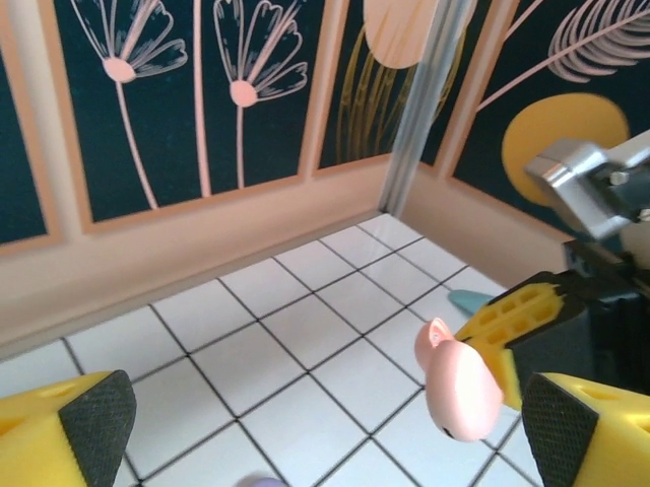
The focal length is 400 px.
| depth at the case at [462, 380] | 0.169 m. |
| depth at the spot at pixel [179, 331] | 0.491 m. |
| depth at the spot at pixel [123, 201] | 0.461 m. |
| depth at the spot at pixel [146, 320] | 0.494 m. |
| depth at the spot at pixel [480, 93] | 0.687 m. |
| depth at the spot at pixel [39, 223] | 0.410 m. |
